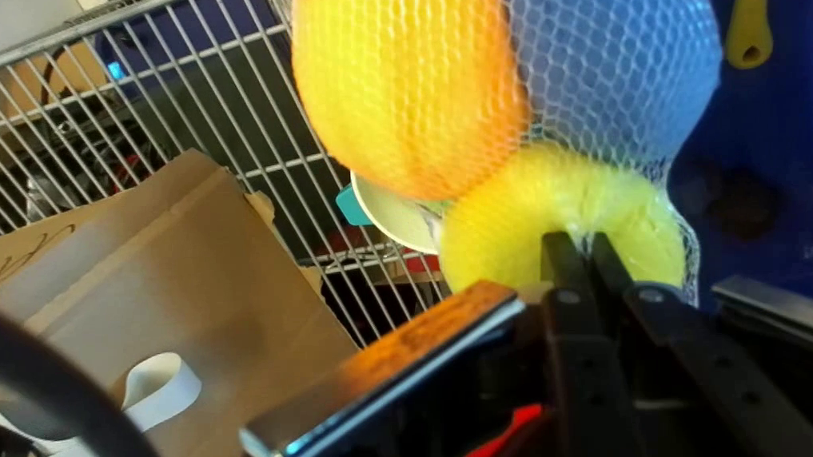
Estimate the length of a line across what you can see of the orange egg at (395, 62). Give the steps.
Physical size ~ 6.1 cm
Edges: (298, 84), (509, 37)
Size in the image = sqrt((509 - 298)**2 + (84 - 37)**2) = 216 px
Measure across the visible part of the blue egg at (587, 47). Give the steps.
Physical size ~ 5.5 cm
Edges: (516, 47), (720, 47)
Size in the image = 720 - 516 = 204 px
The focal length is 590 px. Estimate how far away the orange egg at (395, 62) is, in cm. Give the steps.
Depth = focal length * physical size / size in the image = 590 * 6.1 / 216 = 16.7 cm
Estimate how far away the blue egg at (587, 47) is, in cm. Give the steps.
Depth = focal length * physical size / size in the image = 590 * 5.5 / 204 = 15.9 cm
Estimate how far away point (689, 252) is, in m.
0.167
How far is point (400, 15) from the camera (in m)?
0.152
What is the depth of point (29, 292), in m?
0.376
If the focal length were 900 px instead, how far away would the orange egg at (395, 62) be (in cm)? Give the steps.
Depth = focal length * physical size / size in the image = 900 * 6.1 / 216 = 25.4 cm
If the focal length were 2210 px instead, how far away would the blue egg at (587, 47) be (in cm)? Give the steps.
Depth = focal length * physical size / size in the image = 2210 * 5.5 / 204 = 59.6 cm
